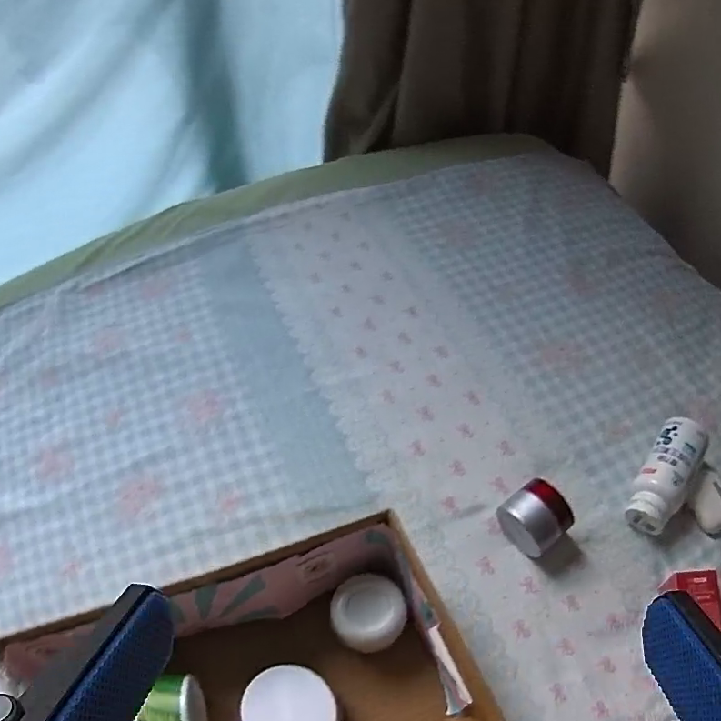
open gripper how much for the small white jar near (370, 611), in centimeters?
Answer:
5.5 cm.
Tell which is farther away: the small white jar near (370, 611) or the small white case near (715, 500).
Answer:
The small white case.
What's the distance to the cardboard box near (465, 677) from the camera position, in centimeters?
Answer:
32.4 cm.
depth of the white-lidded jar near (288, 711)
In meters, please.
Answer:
0.348 m.
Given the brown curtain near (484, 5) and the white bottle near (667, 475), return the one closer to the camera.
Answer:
The white bottle.
